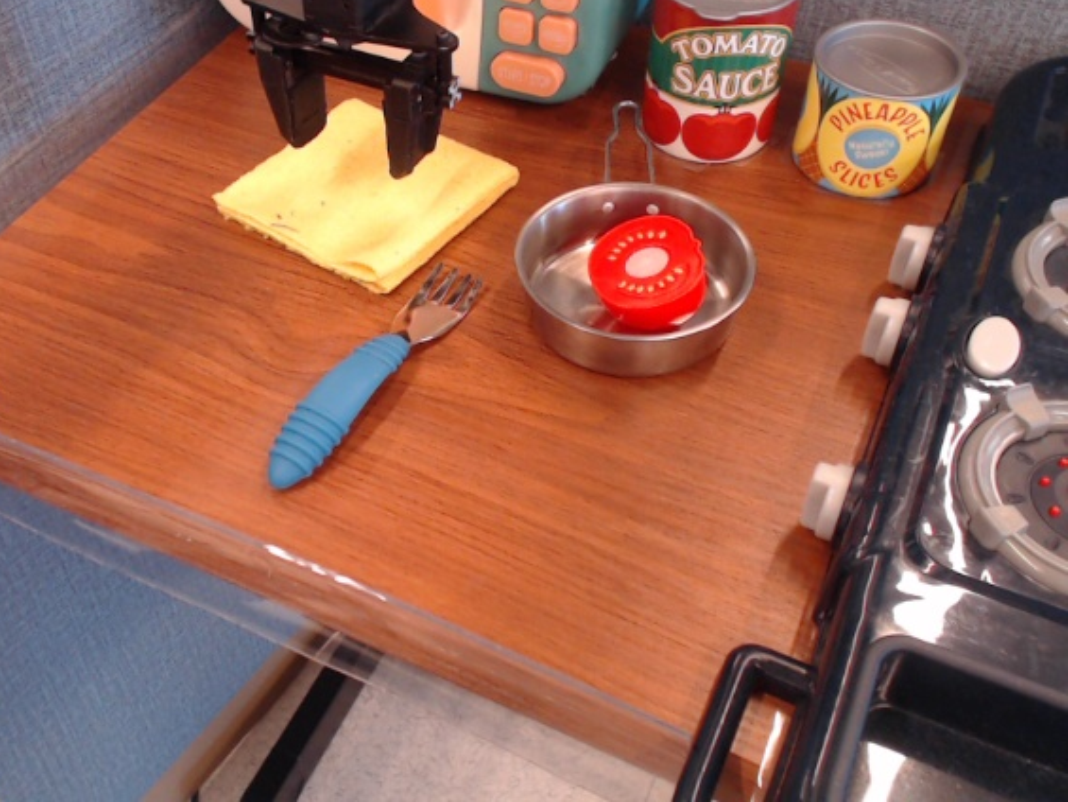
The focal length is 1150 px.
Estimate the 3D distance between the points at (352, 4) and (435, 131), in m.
0.07
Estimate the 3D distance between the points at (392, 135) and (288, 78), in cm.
5.5
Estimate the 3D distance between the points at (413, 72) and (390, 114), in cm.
2.1
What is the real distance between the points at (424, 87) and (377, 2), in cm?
3.9
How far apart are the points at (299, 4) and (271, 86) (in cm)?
3.9
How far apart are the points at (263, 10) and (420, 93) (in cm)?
8.4
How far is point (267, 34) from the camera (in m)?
0.49
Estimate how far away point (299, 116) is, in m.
0.52
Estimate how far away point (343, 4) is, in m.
0.46
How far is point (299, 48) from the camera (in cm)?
49.2
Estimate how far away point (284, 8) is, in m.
0.48
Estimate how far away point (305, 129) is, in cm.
52.4
